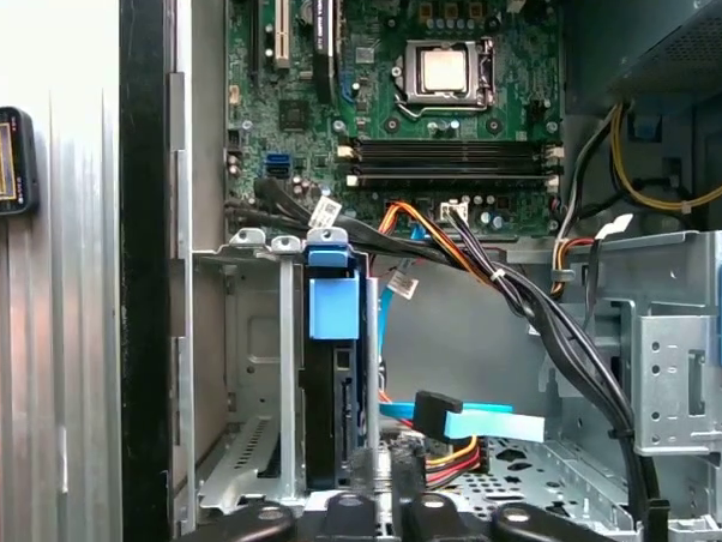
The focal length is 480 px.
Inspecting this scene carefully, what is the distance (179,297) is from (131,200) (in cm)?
4.2

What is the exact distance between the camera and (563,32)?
355mm

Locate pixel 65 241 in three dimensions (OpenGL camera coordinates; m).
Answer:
(-0.223, 0.022, -0.352)

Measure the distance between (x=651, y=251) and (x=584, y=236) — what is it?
116 mm

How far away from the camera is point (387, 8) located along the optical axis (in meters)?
0.350

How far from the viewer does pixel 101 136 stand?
355 mm

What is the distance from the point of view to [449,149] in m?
0.342

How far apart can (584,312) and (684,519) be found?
12.7 cm

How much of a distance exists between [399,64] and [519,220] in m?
0.144

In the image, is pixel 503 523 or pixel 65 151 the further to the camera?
pixel 65 151

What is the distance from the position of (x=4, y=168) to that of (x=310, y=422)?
306mm

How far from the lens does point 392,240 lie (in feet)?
0.922

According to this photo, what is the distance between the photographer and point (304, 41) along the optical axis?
346mm

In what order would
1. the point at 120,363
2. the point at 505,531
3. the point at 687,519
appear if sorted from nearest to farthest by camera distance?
the point at 505,531 → the point at 120,363 → the point at 687,519

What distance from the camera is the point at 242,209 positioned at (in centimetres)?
30.1

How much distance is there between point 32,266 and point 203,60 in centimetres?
20.3

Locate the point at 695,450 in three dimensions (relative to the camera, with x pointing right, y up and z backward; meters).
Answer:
(0.145, -0.078, -0.204)

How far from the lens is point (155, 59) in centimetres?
18.6

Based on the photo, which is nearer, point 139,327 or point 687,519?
point 139,327

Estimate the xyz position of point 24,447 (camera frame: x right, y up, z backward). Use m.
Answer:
(-0.256, -0.135, -0.350)

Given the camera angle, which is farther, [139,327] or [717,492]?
[717,492]

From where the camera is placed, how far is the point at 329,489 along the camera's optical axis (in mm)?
204

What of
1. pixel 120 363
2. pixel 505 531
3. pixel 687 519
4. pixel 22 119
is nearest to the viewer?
pixel 505 531
